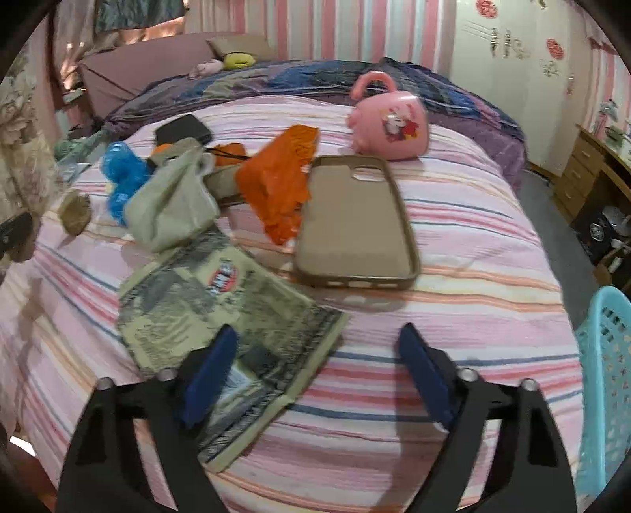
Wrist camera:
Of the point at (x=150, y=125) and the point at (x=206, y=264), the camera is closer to the point at (x=206, y=264).
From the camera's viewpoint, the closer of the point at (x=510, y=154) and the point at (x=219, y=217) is the point at (x=219, y=217).
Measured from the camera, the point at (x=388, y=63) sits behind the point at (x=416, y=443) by 1580 mm.
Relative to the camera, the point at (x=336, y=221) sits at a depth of 166 mm.
